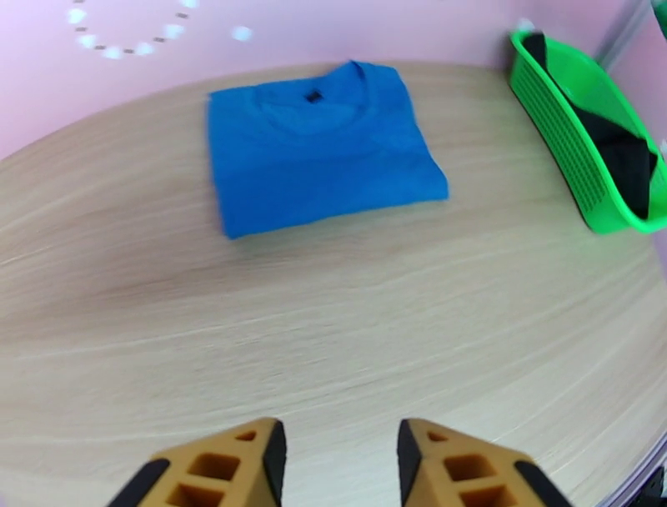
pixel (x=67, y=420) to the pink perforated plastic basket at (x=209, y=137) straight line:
No pink perforated plastic basket visible
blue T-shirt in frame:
Y
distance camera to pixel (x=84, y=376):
26.1 cm
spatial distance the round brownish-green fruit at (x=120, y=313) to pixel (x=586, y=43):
No round brownish-green fruit visible
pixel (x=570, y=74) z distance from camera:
48.1 cm
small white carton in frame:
N
